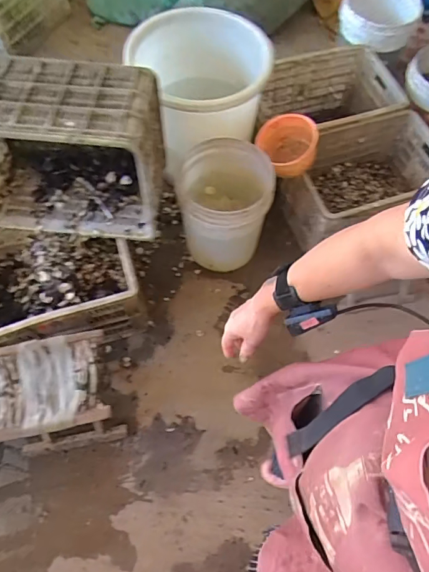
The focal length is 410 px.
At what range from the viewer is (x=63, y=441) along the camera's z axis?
1300mm

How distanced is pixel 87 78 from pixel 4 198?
48.8 centimetres

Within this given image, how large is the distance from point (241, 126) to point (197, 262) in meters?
0.526

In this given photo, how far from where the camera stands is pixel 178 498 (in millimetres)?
1239

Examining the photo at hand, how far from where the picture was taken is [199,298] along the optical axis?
1.567 meters

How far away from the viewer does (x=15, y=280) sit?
4.605 ft

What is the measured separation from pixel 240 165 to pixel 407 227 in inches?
45.67

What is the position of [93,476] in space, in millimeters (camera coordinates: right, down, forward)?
(-376, 594, 1264)

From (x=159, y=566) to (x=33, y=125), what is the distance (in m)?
1.229

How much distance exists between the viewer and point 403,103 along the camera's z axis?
1464 mm

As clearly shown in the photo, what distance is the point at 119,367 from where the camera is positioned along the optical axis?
4.720 ft

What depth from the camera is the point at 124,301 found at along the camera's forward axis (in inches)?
49.70

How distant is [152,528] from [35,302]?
30.43 inches

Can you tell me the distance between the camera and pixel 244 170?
4.822ft

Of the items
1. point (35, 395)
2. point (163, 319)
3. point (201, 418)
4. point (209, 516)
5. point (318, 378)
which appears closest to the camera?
point (318, 378)

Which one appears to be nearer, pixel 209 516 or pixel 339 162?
pixel 209 516

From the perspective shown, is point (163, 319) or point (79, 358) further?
point (163, 319)

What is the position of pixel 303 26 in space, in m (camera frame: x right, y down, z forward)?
(0.405, -1.174, 1.937)

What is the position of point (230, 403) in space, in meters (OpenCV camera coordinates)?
(0.054, 0.399, 1.373)

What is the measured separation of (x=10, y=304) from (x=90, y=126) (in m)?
0.691

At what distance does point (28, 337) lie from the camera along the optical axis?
1280 mm

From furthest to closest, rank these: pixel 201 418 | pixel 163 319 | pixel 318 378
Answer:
pixel 163 319, pixel 201 418, pixel 318 378
